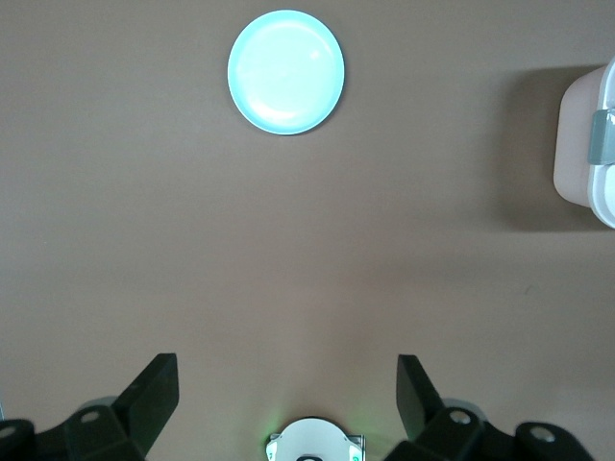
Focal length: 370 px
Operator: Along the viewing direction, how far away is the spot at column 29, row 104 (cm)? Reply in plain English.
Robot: The z-distance from the camera to the spot at column 29, row 104 is 64.1 centimetres.
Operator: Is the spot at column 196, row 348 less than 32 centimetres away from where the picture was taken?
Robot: no
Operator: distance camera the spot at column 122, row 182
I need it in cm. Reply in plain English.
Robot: Measured from the camera, the spot at column 122, row 182 is 65.7 centimetres away.
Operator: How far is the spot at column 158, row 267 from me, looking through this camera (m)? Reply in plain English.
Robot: The spot at column 158, row 267 is at a depth of 0.685 metres.
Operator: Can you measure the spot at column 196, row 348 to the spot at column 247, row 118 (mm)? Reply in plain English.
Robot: The spot at column 247, row 118 lies at a distance from the spot at column 196, row 348 of about 437 millimetres.
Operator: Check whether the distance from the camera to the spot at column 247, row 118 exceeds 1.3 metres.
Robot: no
